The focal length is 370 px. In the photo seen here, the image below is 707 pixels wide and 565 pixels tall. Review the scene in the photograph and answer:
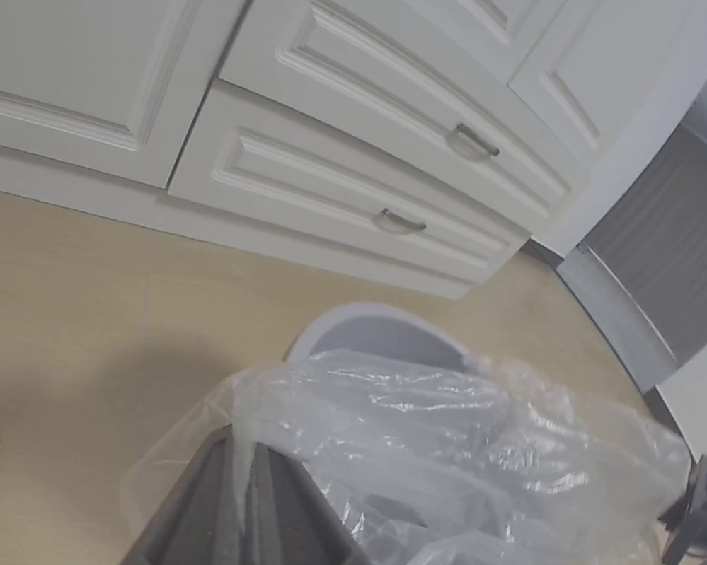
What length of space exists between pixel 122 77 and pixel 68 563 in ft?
1.599

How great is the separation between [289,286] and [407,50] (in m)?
0.402

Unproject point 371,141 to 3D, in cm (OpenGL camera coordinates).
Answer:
(3.1, 19.5, -50.1)

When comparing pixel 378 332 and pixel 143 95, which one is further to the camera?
pixel 143 95

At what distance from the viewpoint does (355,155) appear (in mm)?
521

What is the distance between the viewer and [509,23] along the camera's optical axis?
1.470ft

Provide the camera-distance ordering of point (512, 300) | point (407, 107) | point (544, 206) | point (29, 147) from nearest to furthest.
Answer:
point (29, 147), point (407, 107), point (544, 206), point (512, 300)

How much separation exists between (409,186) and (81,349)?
532 mm

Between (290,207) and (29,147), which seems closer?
(29,147)

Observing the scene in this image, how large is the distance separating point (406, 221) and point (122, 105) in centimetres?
49.4

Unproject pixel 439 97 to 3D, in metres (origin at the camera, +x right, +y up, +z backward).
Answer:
(0.131, 0.251, -0.484)

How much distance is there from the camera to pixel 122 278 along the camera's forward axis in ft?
1.346

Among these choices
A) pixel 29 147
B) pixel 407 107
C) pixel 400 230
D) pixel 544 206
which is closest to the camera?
pixel 29 147

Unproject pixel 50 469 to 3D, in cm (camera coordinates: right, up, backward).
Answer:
(-24.8, -17.6, -23.0)

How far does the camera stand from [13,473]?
20.4cm

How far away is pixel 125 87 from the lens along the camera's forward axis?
12.75 inches

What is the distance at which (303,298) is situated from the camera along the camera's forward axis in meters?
0.621

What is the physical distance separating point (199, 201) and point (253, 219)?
0.095 metres

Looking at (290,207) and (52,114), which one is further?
(290,207)

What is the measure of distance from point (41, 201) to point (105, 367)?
279 millimetres

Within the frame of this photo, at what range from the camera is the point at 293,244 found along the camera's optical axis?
0.628m

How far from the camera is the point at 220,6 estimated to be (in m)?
0.303

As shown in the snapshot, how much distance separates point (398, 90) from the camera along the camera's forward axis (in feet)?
1.483
